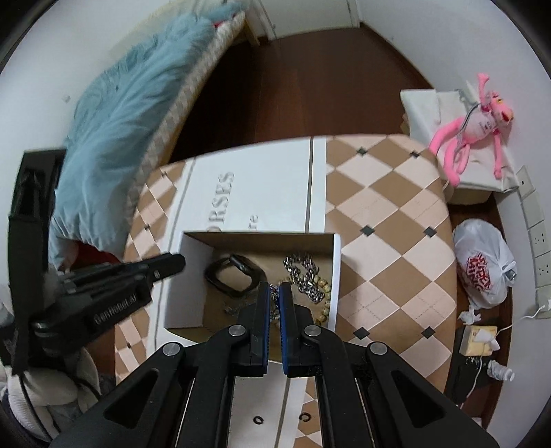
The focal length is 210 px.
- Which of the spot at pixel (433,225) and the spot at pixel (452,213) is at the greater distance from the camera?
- the spot at pixel (452,213)
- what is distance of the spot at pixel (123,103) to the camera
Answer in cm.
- 43.8 cm
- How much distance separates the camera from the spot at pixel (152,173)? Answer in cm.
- 42.6 cm
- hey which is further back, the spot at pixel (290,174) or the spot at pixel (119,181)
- the spot at pixel (119,181)
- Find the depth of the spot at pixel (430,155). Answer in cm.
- 23.8 cm
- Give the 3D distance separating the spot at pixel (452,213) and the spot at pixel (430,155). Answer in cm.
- 51.6 cm
